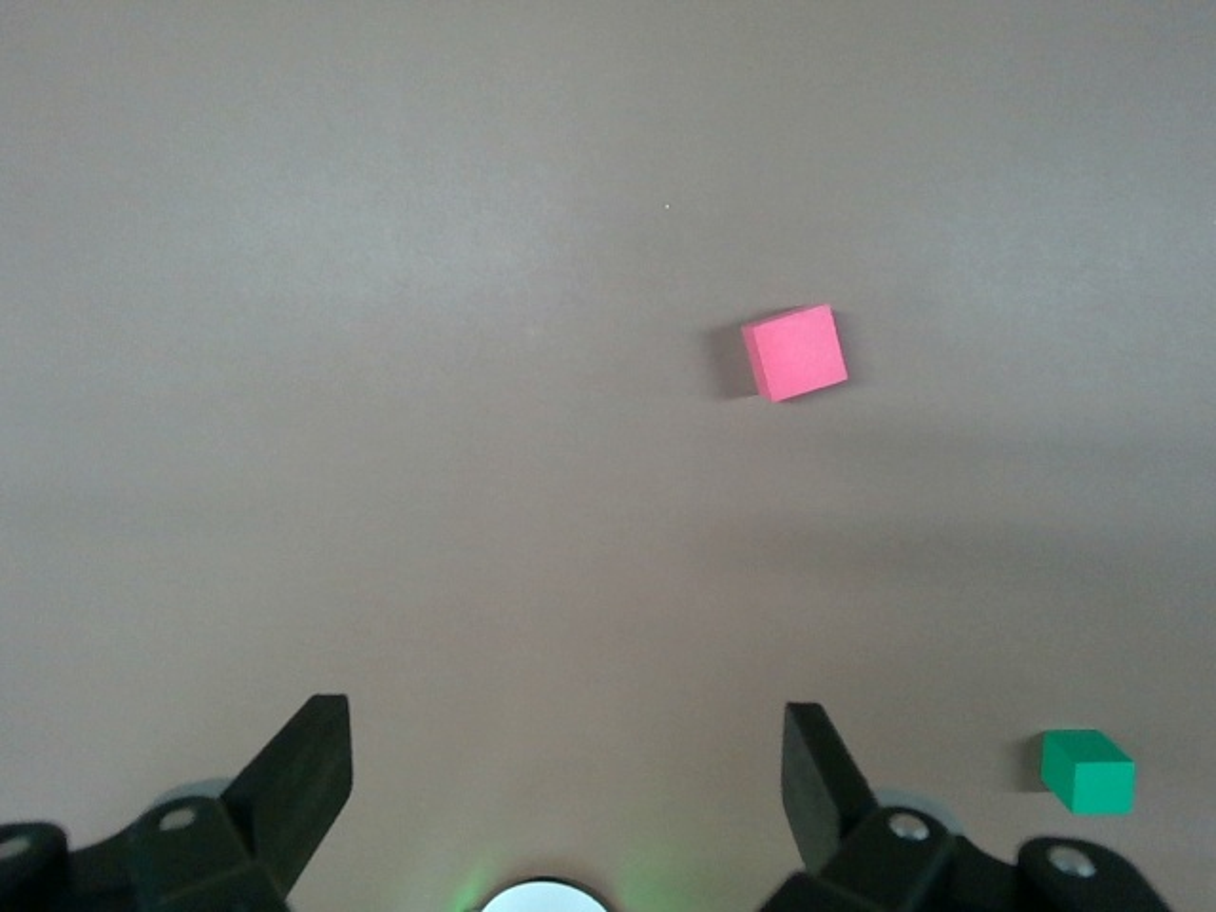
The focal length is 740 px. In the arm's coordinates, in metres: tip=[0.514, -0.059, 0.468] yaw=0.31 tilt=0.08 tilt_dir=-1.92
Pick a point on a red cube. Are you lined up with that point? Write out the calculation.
Red cube: pixel (795, 354)
Going straight down, the gripper lands at: (628, 454)
Gap right in the picture ~ 0.127 m
Gap up in the picture ~ 0.083 m
Picture right, in the arm's axes = (cos(yaw), sin(yaw)) = (cos(0.31), sin(0.31)) = (0.952, 0.305)
Picture up, in the arm's axes = (-sin(yaw), cos(yaw)) = (-0.305, 0.952)
Move = gap right * picture right + gap up * picture up = 0.127 * (0.952, 0.305) + 0.083 * (-0.305, 0.952) = (0.096, 0.118) m
Target = tip + move = (0.514, -0.059) + (0.096, 0.118) = (0.610, 0.059) m
Distance to move = sqrt(0.096**2 + 0.118**2) = 0.152 m
Lined up (within 0.02 m)? 0.152 >= 0.02, so no
